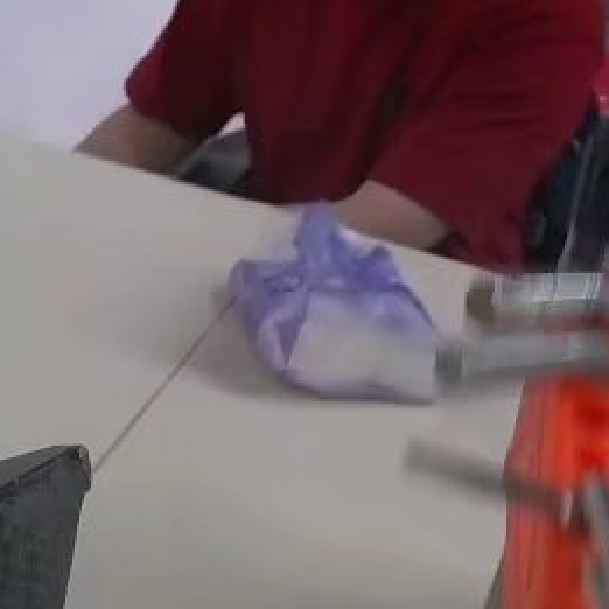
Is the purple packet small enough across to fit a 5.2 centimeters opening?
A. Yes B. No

B. No

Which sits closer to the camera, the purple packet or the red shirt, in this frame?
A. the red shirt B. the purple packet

B. the purple packet

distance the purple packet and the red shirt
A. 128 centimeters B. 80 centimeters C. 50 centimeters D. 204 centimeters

C. 50 centimeters

